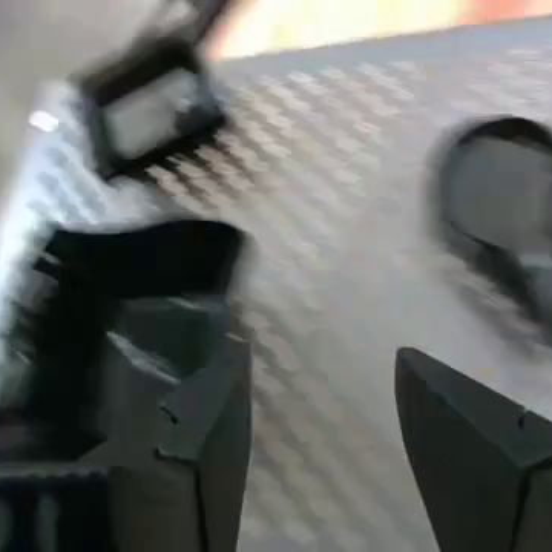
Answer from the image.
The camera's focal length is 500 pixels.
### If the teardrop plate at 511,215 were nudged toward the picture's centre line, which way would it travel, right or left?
left

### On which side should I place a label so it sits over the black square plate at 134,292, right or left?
left

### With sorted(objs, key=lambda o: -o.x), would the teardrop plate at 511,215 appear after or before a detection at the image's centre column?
before

